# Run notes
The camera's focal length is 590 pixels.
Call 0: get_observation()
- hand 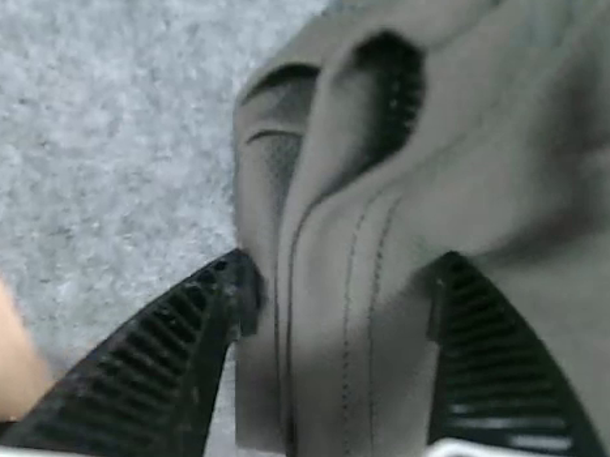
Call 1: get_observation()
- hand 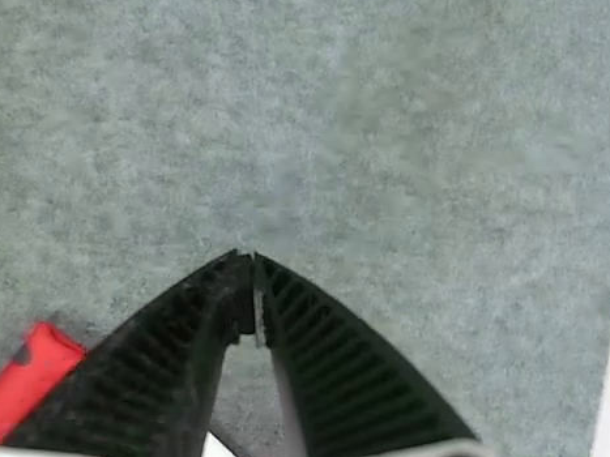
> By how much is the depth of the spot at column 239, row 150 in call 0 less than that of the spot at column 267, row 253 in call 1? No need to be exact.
7 in
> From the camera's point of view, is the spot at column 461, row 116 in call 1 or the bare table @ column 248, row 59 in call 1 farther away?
The spot at column 461, row 116 in call 1
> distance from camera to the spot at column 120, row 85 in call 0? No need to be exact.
Approximately 4 in
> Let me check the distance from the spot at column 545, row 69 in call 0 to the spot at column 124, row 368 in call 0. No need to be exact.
Approximately 3 in
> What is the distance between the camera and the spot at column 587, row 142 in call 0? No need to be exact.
Approximately 4 in
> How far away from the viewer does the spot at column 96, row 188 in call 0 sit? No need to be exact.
Approximately 4 in
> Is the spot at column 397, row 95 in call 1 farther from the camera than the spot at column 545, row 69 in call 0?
Yep
